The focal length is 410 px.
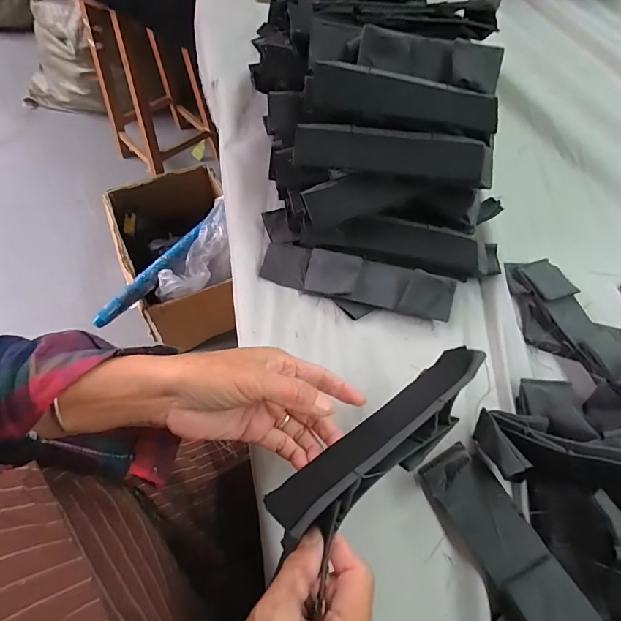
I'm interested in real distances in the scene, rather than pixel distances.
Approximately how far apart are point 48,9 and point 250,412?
162.1 centimetres

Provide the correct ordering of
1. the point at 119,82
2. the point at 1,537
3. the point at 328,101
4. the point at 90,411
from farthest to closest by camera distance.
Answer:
the point at 119,82 > the point at 328,101 > the point at 90,411 > the point at 1,537

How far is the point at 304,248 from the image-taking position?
1.440 ft

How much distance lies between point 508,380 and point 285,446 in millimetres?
230

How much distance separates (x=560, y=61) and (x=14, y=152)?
1.78 meters

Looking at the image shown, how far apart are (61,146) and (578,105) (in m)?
1.68

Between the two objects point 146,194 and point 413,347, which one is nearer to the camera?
point 413,347

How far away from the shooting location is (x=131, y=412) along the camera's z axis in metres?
0.28

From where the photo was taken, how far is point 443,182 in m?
0.41

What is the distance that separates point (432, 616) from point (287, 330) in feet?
0.85

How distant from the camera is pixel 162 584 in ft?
1.01

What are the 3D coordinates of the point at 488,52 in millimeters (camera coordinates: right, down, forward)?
(179, -261, 411)

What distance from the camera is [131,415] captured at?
10.85 inches

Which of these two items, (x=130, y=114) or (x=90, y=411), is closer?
(x=90, y=411)

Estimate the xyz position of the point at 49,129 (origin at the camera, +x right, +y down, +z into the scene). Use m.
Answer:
(-1.013, -0.704, 1.578)

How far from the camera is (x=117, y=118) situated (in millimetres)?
1511

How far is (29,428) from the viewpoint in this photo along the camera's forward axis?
10.80 inches

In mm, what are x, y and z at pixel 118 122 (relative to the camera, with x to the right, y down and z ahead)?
(-708, -692, 1498)

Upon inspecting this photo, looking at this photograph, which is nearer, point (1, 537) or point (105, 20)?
point (1, 537)

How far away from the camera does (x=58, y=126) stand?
1589 mm

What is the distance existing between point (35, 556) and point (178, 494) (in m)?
0.19

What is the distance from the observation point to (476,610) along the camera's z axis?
305 mm

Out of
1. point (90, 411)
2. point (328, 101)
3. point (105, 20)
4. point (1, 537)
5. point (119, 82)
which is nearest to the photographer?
point (1, 537)
